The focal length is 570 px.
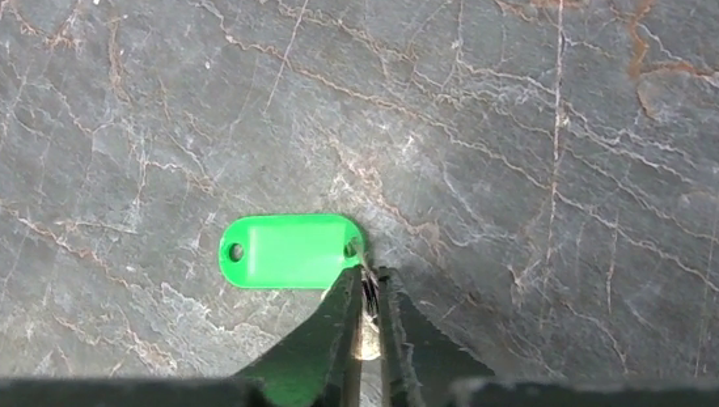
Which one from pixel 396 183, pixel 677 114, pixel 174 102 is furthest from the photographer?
pixel 174 102

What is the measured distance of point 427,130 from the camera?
6.33 inches

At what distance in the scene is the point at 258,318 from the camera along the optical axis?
0.18 m

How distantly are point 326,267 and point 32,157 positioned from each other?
12.6 centimetres

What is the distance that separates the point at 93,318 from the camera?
0.20 m

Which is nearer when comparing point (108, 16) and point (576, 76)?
point (576, 76)

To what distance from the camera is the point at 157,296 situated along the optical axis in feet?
0.62

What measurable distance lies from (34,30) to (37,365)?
0.12m

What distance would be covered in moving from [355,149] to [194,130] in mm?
57

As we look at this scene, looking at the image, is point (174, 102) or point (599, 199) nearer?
point (599, 199)

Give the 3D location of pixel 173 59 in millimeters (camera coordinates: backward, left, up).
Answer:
(-192, 62, 48)

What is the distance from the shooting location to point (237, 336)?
179 millimetres

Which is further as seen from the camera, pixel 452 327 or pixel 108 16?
pixel 108 16

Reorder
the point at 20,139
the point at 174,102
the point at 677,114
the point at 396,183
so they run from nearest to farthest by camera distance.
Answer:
1. the point at 677,114
2. the point at 396,183
3. the point at 174,102
4. the point at 20,139

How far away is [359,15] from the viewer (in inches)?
6.67

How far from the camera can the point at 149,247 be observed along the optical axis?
19.1 centimetres

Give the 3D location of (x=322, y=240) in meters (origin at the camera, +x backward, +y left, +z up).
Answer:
(-0.165, 0.011, -0.011)

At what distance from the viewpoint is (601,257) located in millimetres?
143

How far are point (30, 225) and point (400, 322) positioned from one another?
168 millimetres

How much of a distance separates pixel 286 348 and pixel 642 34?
0.390ft

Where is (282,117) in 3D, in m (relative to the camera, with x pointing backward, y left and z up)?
(-0.177, 0.024, 0.027)

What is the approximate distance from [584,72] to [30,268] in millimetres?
199

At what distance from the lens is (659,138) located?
0.14m
